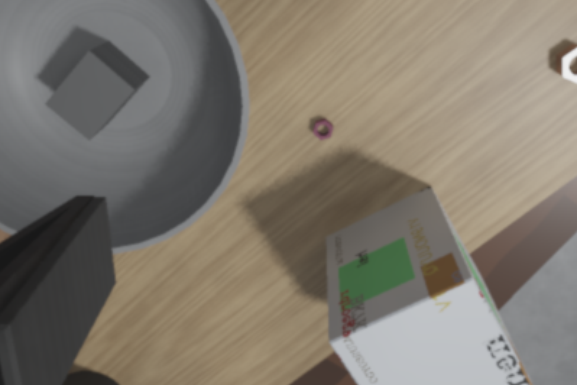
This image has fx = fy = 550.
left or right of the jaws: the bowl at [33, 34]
left

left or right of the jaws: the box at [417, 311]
right

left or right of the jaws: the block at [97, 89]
left

